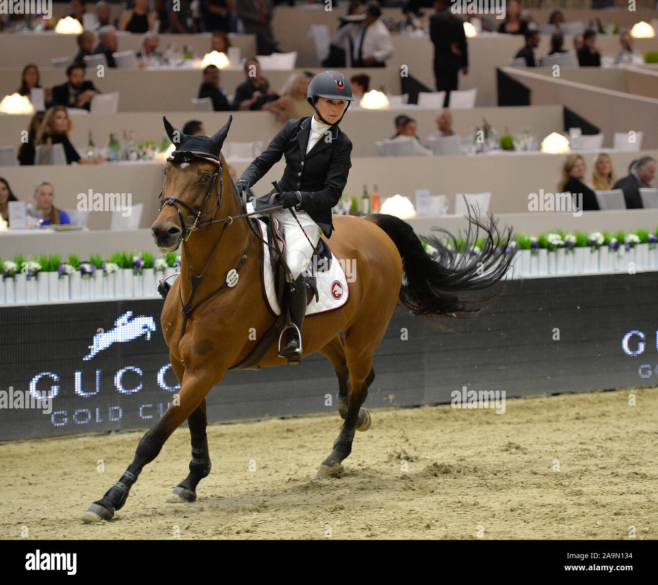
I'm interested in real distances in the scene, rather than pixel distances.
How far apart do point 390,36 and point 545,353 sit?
32.2ft

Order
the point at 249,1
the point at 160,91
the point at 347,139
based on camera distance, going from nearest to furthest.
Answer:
the point at 347,139 → the point at 160,91 → the point at 249,1

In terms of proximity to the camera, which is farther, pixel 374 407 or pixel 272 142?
pixel 374 407

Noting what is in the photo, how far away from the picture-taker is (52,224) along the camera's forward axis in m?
9.40

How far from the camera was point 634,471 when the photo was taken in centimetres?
585

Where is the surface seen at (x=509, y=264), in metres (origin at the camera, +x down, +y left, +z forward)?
(-0.23, -1.48, 6.89)

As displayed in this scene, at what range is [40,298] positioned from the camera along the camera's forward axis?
722cm

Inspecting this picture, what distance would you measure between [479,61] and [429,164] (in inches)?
255

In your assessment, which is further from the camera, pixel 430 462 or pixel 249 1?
pixel 249 1

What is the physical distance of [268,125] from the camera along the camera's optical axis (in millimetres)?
13008

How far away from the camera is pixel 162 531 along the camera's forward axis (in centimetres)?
455

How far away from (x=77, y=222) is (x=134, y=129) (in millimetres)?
3184

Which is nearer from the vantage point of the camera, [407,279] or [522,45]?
[407,279]

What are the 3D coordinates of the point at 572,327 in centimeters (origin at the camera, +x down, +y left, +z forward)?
(36, -251, 867)

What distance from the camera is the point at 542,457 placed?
644 cm

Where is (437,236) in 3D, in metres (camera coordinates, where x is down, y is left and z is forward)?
(-0.64, -1.23, 9.58)

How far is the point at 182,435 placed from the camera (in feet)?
24.5

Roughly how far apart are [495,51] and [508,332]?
35.8 feet

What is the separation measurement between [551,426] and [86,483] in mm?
4048

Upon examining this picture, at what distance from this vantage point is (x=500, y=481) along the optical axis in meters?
5.73

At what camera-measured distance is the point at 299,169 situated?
17.8 feet

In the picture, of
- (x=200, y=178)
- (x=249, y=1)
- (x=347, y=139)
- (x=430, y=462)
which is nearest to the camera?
(x=200, y=178)

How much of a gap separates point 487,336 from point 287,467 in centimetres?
293
